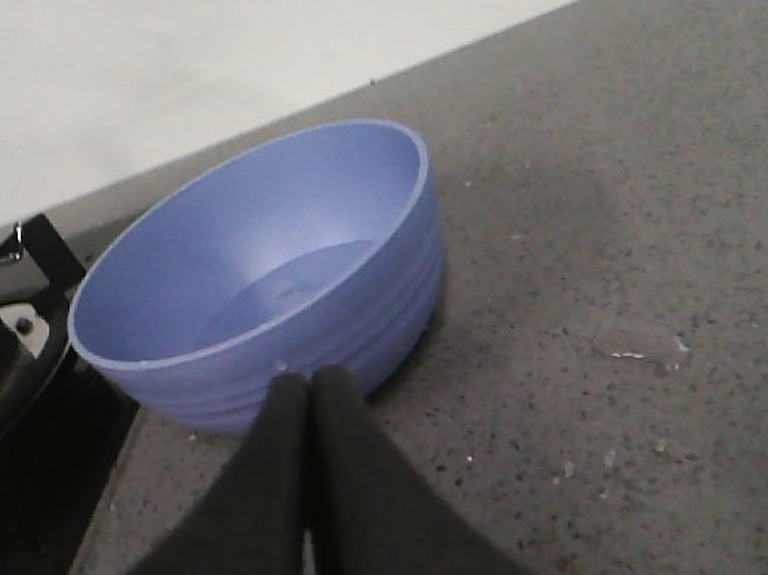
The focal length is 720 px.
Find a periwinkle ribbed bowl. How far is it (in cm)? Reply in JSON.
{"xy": [292, 260], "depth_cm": 35.0}
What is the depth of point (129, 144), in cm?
62.7
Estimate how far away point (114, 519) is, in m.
0.283
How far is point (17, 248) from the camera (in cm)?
41.9
